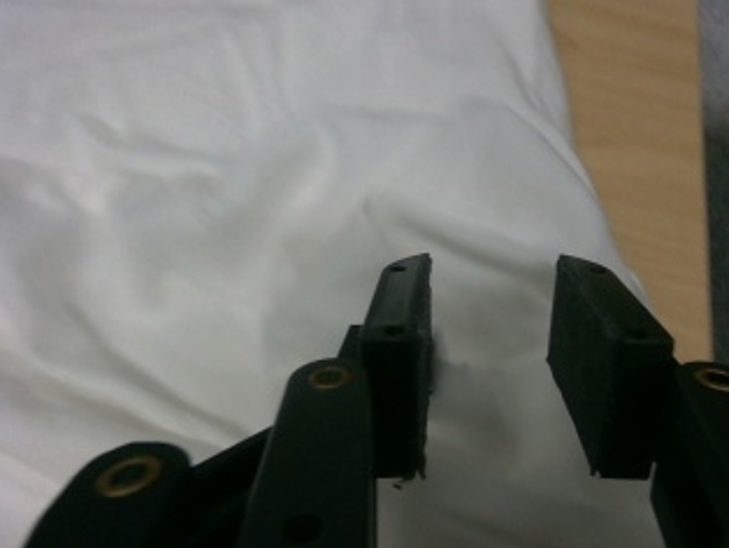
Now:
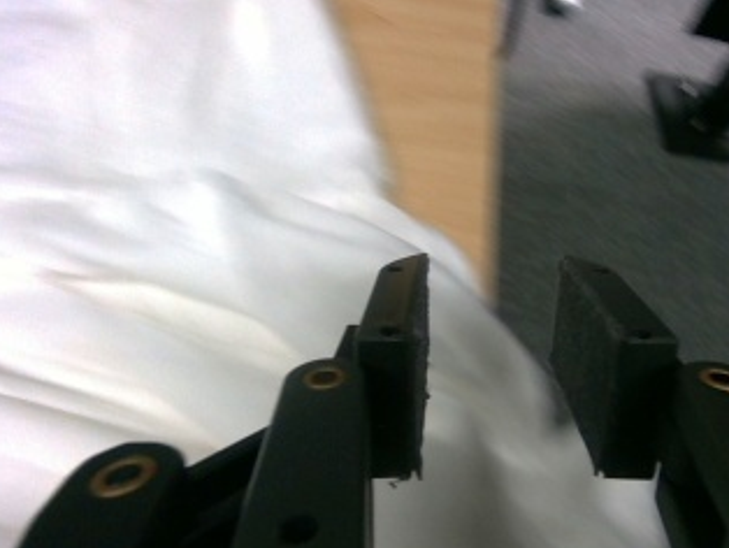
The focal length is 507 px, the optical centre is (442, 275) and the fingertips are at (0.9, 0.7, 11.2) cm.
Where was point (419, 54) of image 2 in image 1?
[617, 90]
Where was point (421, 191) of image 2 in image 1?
[636, 257]
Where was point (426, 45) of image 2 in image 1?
[624, 79]
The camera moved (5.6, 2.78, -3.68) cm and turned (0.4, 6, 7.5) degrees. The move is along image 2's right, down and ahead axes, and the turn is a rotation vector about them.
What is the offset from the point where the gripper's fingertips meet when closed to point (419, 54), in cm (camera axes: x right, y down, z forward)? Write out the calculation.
Same point in image 1: (617, 90)
Lens distortion: small
Without the rotation = (617, 90) rotated by (-0.4, -6, -7.5) degrees = (535, 82)
Shift in x = 535 - 419 = 116 px
Pixels from centre = 535 - 442 = 93 px
Depth = (focal length * move right - pixels from centre * move ahead) / shift = (507 * 5.6 - 93 * (-3.68)) / 116 = (2839.2 - (-342.24)) / 116 = 3181.44 / 116 = 27.4 cm
Right of the camera = (x - centre x) * depth / focal length = (419 - 442) * 27.4 / 507 = -1.2 cm
Down from the camera = (y - centre y) * depth / focal length = (54 - 275) * 27.4 / 507 = -11.9 cm
From the fingertips = (right, down, depth) - fingertips = (-1.2, -11.9, 27.4) - (0.9, 0.7, 11.2) = (-2.1, -12.6, 16.2) cm
Would closing now pinch that exact spot? no
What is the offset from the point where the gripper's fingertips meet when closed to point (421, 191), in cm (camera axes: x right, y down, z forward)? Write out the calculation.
Same point in image 1: (636, 257)
Lens distortion: small
Without the rotation = (636, 257) rotated by (-0.4, -6, -7.5) degrees = (574, 240)
Shift in x = 574 - 421 = 153 px
Pixels from centre = 574 - 442 = 132 px
Depth = (focal length * move right - pixels from centre * move ahead) / shift = (507 * 5.6 - 132 * (-3.68)) / 153 = (2839.2 - (-485.76)) / 153 = 3324.96 / 153 = 21.7 cm
Right of the camera = (x - centre x) * depth / focal length = (421 - 442) * 21.7 / 507 = -0.9 cm
Down from the camera = (y - centre y) * depth / focal length = (191 - 275) * 21.7 / 507 = -3.6 cm
From the fingertips = (right, down, depth) - fingertips = (-0.9, -3.6, 21.7) - (0.9, 0.7, 11.2) = (-1.8, -4.3, 10.5) cm
Would closing now pinch that exact spot? no
